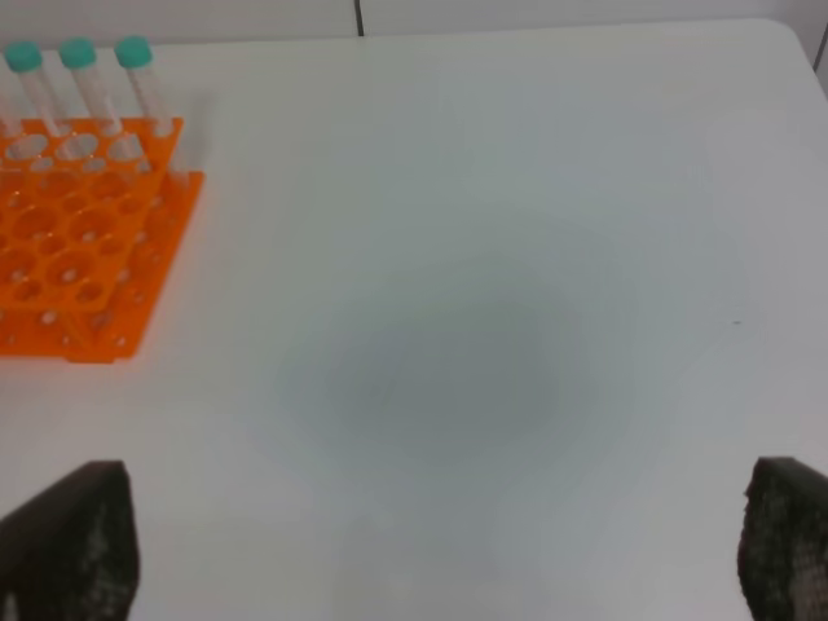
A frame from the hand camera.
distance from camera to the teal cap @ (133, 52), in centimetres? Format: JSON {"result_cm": 46.7}
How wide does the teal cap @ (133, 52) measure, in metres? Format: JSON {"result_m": 0.019}
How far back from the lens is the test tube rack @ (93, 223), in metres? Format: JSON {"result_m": 0.474}
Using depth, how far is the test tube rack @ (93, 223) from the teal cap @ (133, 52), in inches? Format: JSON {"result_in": 4.1}
